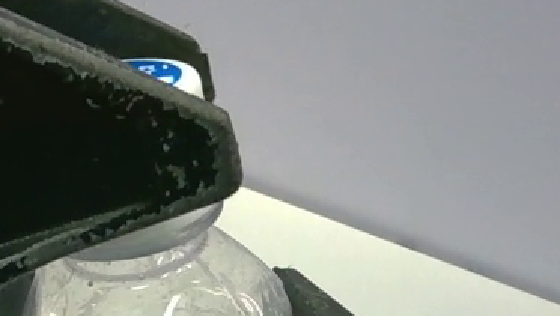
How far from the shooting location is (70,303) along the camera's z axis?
0.340 feet

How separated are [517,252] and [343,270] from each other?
213 millimetres

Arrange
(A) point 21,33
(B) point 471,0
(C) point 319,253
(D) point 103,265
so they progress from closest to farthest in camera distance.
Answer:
(A) point 21,33
(D) point 103,265
(B) point 471,0
(C) point 319,253

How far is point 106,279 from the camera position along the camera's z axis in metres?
0.104

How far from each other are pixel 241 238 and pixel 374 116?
22.6cm

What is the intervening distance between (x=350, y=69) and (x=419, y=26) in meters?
0.095

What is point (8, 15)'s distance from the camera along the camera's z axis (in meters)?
0.077

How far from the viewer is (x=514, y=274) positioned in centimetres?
88.8

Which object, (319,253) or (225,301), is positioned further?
(319,253)

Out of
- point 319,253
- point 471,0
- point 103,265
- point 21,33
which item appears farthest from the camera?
point 319,253

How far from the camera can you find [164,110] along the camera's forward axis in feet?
0.274

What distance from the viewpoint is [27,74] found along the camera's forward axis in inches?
2.98

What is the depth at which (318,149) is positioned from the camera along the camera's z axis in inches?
34.29

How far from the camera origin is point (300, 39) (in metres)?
0.784

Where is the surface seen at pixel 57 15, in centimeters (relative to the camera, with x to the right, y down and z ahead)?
(-3.8, -2.4, 10.8)

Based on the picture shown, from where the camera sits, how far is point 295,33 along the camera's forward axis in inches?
30.72

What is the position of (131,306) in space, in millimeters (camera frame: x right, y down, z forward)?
(-24, 24, 104)

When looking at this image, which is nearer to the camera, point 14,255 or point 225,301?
point 14,255

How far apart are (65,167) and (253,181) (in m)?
0.864

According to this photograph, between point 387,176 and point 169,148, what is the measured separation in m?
0.790

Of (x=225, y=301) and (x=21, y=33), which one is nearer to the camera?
(x=21, y=33)

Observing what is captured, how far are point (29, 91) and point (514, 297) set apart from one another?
2.825 ft

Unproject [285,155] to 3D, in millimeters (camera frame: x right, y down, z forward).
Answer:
(4, -2, 898)
